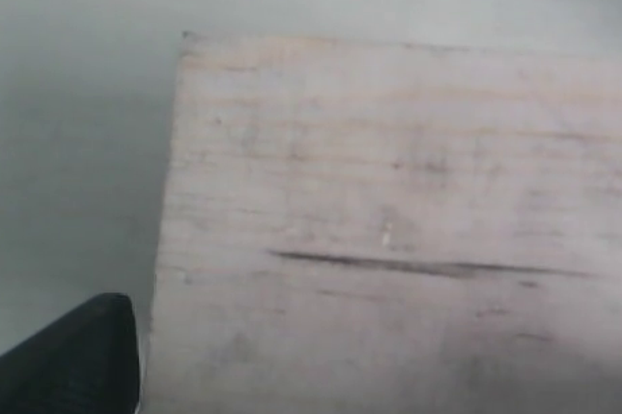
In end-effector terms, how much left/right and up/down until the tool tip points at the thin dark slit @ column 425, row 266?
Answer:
0.007 metres to the right, then 0.023 metres up
